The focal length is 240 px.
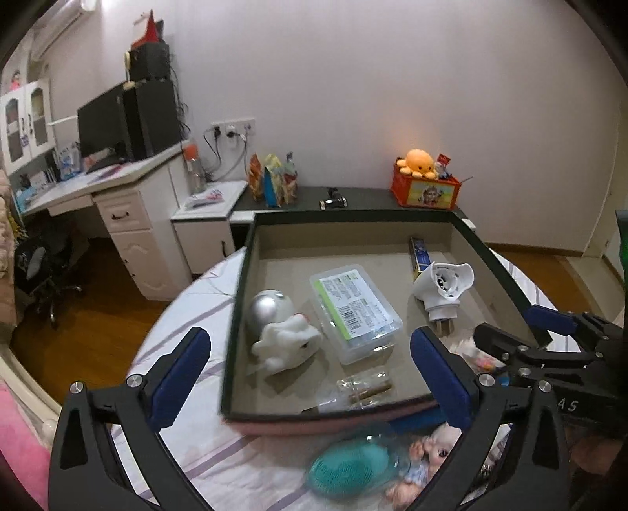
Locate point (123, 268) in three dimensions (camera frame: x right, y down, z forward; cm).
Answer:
(-131.8, 7.2, 136.3)

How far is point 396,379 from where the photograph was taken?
17.8 centimetres

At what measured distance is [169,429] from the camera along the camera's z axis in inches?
5.38

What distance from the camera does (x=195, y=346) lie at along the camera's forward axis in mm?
91

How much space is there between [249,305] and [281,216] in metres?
0.126

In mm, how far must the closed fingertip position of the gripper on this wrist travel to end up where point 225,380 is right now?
66

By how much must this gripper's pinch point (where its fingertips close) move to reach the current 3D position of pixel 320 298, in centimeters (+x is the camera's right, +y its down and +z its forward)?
(1.1, 0.0, 8.1)

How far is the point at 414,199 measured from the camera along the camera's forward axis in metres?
1.077

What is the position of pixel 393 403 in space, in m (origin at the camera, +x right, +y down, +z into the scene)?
(0.051, 0.086, 0.119)

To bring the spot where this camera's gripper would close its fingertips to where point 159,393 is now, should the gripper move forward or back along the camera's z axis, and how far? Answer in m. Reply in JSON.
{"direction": "back", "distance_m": 0.071}

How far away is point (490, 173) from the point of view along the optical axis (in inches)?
44.20

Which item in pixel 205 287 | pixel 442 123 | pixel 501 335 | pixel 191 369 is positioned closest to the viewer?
pixel 191 369

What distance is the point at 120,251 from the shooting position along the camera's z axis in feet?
3.031

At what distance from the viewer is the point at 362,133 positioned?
3.566 feet

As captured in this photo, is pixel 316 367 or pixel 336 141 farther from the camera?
pixel 336 141

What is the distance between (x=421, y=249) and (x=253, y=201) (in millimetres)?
977

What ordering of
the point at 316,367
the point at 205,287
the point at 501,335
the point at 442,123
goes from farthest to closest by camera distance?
the point at 442,123 > the point at 205,287 > the point at 316,367 > the point at 501,335

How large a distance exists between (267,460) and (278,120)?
4.138 ft

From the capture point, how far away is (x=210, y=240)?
1.068 m

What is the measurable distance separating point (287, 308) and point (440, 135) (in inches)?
52.39

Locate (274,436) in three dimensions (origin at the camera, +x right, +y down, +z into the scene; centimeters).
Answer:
(-2.5, 13.3, 14.5)

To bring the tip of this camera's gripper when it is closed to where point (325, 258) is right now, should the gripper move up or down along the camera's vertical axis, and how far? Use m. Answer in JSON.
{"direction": "up", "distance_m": 0.035}

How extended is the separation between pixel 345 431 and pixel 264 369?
0.086 metres

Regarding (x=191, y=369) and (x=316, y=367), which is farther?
(x=316, y=367)

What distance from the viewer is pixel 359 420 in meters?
0.122

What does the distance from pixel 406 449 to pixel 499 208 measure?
1763 mm
